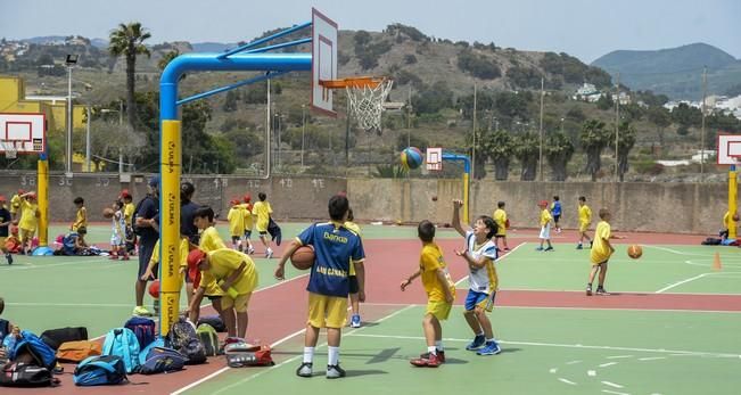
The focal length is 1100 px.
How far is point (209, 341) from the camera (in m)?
13.24
